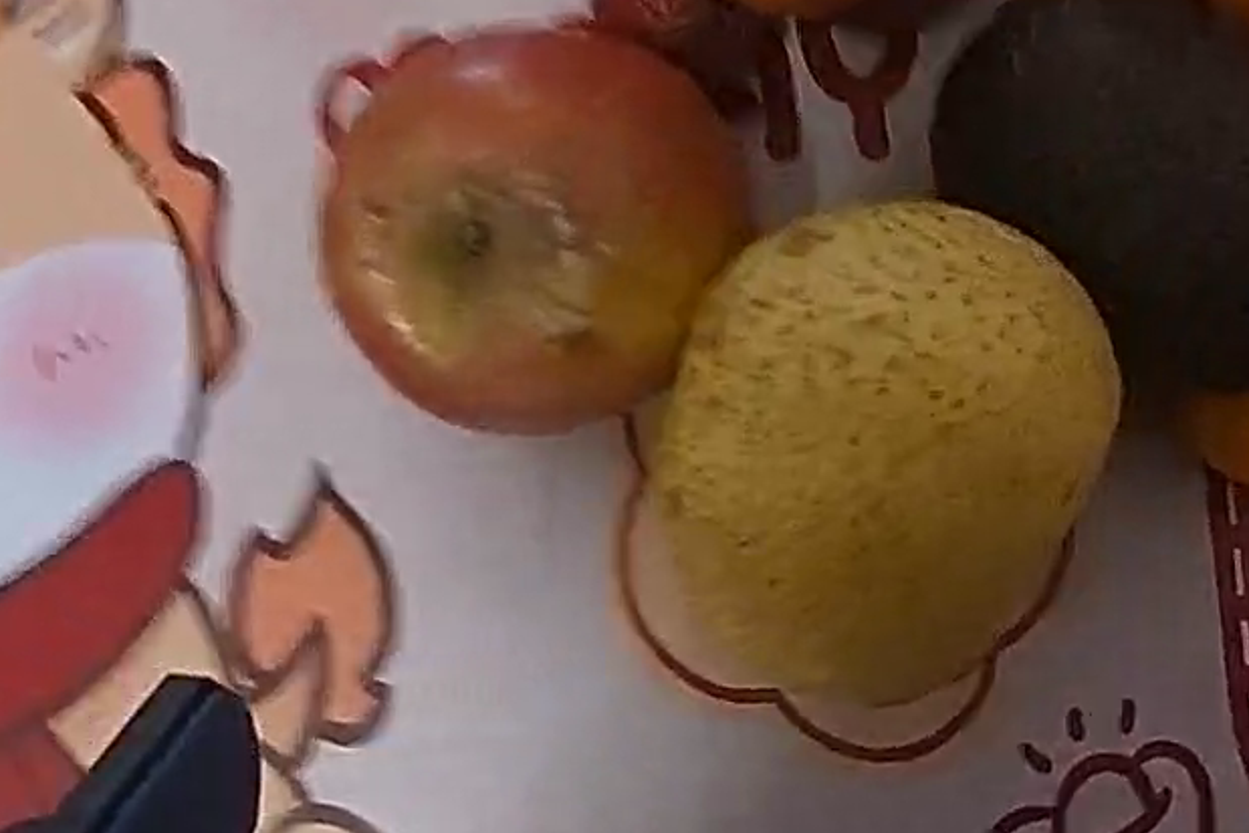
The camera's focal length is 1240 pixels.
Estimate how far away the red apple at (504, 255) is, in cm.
18.6
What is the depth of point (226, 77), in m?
0.230
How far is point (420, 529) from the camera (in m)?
0.214
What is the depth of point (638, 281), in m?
0.172
